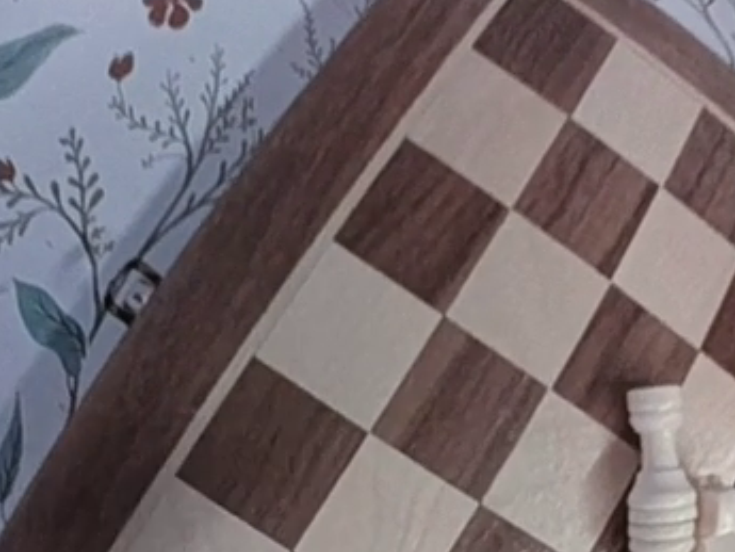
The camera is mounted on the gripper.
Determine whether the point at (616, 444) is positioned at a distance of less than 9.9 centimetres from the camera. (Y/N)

N

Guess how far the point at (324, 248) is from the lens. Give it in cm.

15.9 centimetres

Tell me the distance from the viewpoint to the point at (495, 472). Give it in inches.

6.1 inches

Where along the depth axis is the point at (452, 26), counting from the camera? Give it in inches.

6.9 inches

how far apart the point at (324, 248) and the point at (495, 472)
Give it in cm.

6.2 centimetres

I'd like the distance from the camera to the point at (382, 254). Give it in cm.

16.1 centimetres

